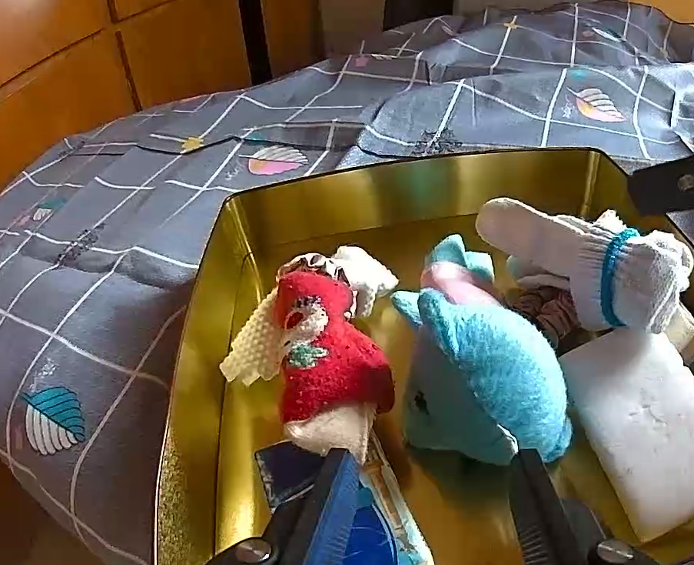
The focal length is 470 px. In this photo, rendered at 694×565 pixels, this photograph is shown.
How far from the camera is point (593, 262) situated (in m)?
0.196

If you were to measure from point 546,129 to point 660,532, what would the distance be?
0.416m

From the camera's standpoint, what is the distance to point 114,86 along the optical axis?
2.564ft

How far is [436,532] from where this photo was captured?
183 millimetres

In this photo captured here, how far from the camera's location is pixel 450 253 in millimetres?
263

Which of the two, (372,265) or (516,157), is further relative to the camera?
(516,157)

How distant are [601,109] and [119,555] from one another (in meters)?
0.614

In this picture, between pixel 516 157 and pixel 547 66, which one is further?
pixel 547 66

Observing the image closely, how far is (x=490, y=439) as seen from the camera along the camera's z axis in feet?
0.515

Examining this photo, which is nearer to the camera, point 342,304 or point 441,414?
point 441,414

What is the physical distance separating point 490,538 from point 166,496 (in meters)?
0.138

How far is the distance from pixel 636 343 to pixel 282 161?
373 mm

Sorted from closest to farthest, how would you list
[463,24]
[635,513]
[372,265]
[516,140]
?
1. [635,513]
2. [372,265]
3. [516,140]
4. [463,24]

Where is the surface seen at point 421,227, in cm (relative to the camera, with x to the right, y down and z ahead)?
(5.4, -4.0, 34.1)

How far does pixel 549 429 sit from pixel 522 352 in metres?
0.033

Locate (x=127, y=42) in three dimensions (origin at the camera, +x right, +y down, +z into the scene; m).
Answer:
(-0.446, -0.471, 0.774)

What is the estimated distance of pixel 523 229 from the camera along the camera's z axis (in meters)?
0.238

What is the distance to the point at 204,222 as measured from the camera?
40.7cm

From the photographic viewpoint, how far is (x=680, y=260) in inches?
6.92

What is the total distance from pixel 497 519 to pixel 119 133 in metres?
0.738

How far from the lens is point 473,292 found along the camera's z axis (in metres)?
0.224

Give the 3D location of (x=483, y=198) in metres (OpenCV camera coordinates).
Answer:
(0.099, -0.063, 0.335)

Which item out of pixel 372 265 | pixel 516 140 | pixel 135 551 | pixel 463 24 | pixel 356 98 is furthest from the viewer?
pixel 463 24
